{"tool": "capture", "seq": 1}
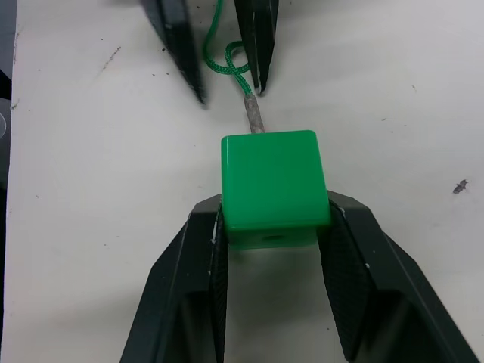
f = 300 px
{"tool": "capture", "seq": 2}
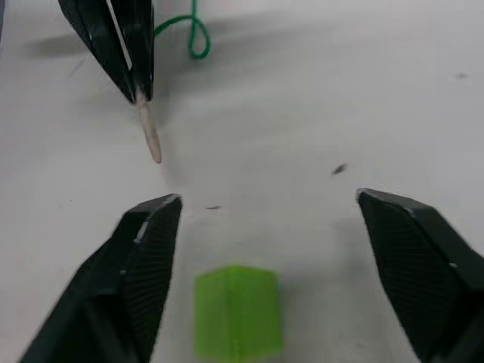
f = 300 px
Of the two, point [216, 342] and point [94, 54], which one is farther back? point [94, 54]
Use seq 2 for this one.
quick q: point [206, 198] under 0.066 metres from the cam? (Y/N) N
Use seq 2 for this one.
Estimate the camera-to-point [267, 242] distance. approx. 0.122 metres
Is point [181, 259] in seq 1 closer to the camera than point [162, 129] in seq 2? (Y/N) Y
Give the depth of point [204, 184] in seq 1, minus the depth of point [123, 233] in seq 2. 0.039 metres
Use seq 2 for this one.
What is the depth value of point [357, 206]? approx. 0.126 metres
